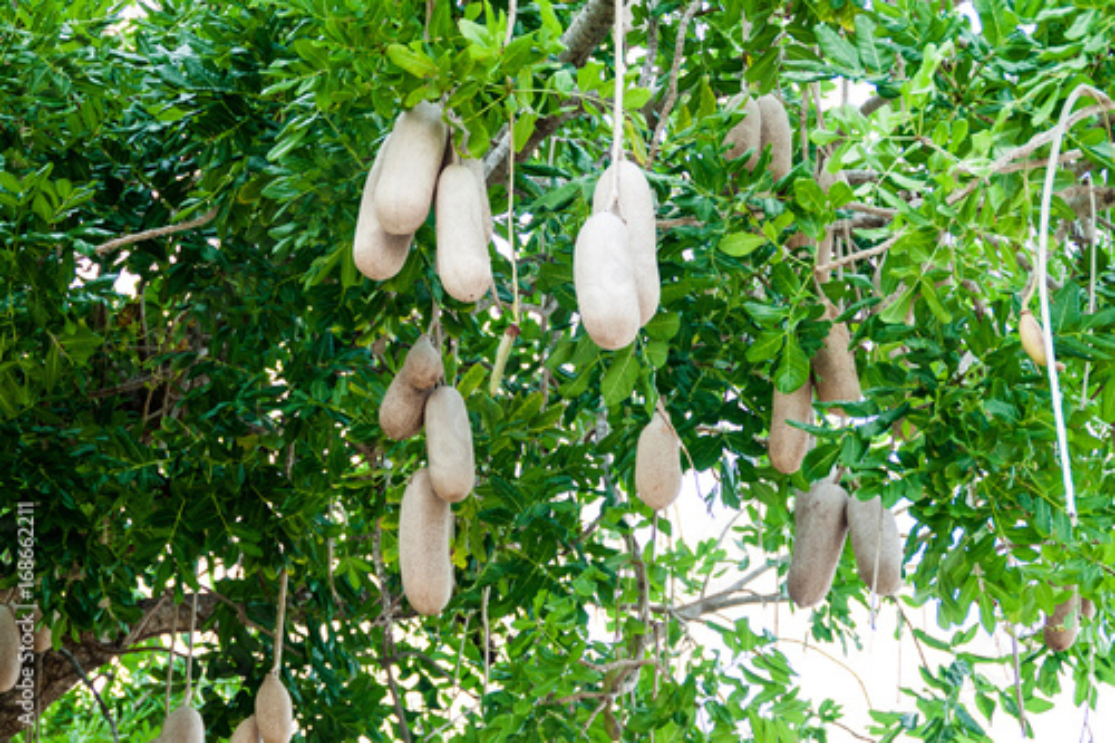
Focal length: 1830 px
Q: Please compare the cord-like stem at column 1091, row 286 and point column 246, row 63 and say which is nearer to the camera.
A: The cord-like stem at column 1091, row 286
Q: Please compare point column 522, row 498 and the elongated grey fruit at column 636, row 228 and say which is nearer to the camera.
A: The elongated grey fruit at column 636, row 228
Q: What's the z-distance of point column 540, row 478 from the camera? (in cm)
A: 635.6 centimetres
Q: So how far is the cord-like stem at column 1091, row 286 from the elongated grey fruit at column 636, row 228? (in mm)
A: 1317 millimetres
